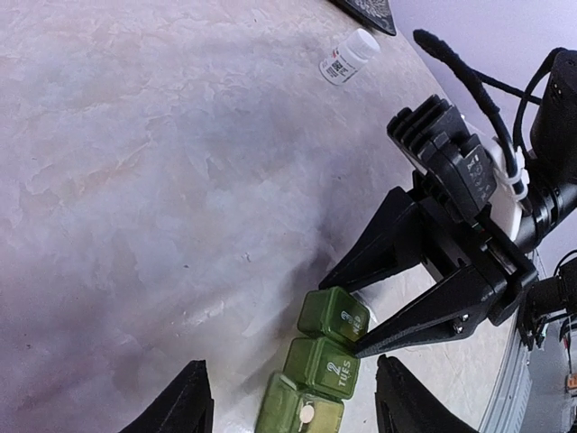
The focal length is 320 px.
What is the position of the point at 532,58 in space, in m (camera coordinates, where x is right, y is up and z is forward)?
(0.479, 0.313, 0.444)

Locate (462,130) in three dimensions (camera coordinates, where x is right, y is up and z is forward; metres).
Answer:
(0.062, 0.031, 0.100)

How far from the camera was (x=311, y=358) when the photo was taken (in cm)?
14.9

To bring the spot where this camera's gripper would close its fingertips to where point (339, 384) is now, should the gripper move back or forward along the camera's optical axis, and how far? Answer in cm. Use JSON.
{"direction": "forward", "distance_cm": 5.7}

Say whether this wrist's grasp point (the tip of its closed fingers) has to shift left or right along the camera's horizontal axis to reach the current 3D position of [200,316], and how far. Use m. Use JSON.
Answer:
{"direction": "left", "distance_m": 0.046}

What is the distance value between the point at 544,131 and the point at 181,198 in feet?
0.725

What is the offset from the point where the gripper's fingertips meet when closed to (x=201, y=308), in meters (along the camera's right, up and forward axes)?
(-0.046, 0.004, 0.060)

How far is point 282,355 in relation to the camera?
0.169m

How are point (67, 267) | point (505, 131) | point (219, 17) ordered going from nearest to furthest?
point (505, 131) < point (67, 267) < point (219, 17)

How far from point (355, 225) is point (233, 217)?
10.1cm

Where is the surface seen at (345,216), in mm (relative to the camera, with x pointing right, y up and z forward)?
(42, 0, 238)

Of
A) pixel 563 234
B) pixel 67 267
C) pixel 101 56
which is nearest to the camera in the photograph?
pixel 67 267

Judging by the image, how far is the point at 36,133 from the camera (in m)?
0.129

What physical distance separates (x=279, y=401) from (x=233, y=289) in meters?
0.065

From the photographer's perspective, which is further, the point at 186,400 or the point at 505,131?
the point at 505,131

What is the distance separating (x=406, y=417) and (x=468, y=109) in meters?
0.682

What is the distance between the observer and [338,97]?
295mm

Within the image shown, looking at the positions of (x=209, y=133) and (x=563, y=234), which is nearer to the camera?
(x=209, y=133)

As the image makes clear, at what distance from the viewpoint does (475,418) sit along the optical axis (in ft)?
0.831

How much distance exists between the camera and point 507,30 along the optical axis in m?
0.454

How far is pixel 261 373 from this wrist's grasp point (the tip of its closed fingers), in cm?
7.4

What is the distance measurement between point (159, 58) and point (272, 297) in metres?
0.178

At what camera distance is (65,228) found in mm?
127

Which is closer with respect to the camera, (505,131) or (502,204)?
(505,131)

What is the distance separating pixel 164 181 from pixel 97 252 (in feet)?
0.178

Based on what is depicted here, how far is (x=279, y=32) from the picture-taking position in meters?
0.286

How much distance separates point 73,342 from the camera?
11.2cm
